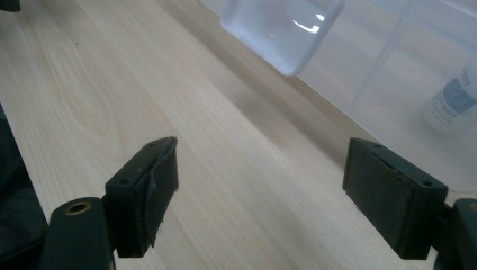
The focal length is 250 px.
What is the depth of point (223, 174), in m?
0.174
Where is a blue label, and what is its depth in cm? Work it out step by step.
Location: (458, 98)
Edge pixels: (447, 85), (467, 108)
Apparent size = sqrt((467 - 447)^2 + (108 - 85)^2) = 30 px
Actual size ≈ 1.8 cm
Distance = focal length * actual size / apparent size = 250 * 1.8 / 30 = 15.0 cm
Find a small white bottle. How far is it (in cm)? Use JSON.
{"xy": [449, 113], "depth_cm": 15.9}
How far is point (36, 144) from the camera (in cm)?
19.9
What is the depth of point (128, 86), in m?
0.217
